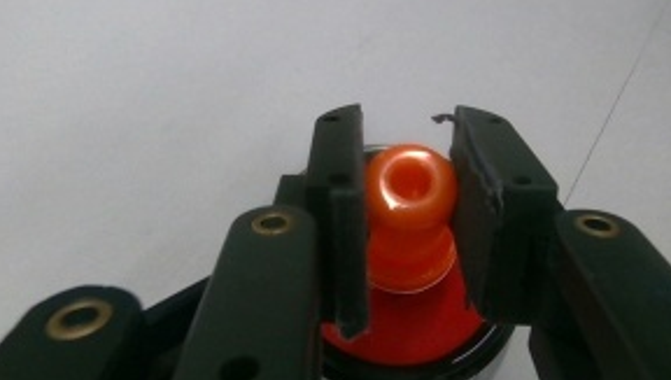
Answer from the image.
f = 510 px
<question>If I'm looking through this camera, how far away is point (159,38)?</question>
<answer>approximately 7.1 inches</answer>
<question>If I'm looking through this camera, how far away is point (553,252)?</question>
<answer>approximately 2.9 inches</answer>
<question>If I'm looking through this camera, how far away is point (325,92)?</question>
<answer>approximately 6.7 inches</answer>
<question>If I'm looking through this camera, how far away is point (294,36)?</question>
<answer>approximately 7.2 inches</answer>
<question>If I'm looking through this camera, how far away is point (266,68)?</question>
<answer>approximately 6.9 inches</answer>
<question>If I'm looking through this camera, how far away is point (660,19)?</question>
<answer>approximately 7.7 inches</answer>
